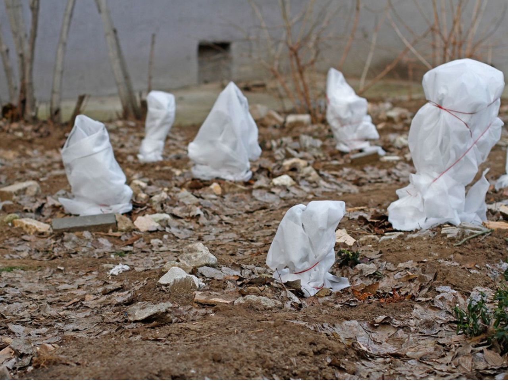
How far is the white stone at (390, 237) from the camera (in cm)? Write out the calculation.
Edge pixels: (379, 239), (403, 234)
True size ≈ 17.0 cm
Size in pixels = sqrt((403 - 379)^2 + (239 - 234)^2) = 25 px
Focal length ≈ 630 px
Depth = focal length * true size / size in pixels = 630 * 17.0 / 25 = 428.4 cm
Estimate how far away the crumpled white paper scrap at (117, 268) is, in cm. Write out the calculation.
Edge pixels: (107, 274), (128, 266)
True size ≈ 14.5 cm
Size in pixels = sqrt((128 - 107)^2 + (274 - 266)^2) = 22 px
Depth = focal length * true size / size in pixels = 630 * 14.5 / 22 = 415.2 cm
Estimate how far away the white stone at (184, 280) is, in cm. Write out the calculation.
Edge pixels: (166, 271), (200, 289)
True size ≈ 20.6 cm
Size in pixels = sqrt((200 - 166)^2 + (289 - 271)^2) = 38 px
Depth = focal length * true size / size in pixels = 630 * 20.6 / 38 = 341.5 cm
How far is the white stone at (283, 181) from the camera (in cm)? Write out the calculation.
Edge pixels: (271, 180), (295, 183)
True size ≈ 23.4 cm
Size in pixels = sqrt((295 - 271)^2 + (183 - 180)^2) = 24 px
Depth = focal length * true size / size in pixels = 630 * 23.4 / 24 = 614.2 cm
